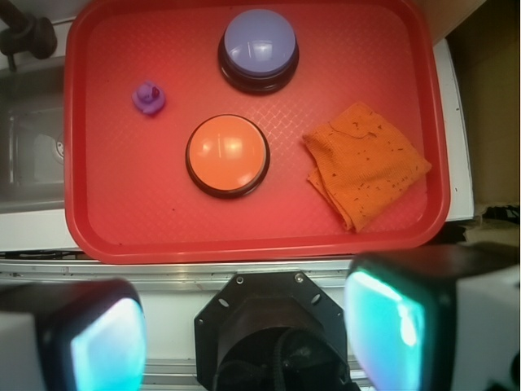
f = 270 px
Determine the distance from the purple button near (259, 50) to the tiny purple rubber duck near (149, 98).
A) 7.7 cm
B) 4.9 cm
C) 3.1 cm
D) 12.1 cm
D

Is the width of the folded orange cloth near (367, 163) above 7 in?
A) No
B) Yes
A

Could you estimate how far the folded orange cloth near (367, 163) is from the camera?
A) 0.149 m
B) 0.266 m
B

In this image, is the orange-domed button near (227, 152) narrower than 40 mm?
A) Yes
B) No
B

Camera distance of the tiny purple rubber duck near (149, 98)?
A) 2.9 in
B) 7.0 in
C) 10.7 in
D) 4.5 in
C

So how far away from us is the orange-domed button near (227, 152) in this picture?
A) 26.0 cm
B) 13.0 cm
A

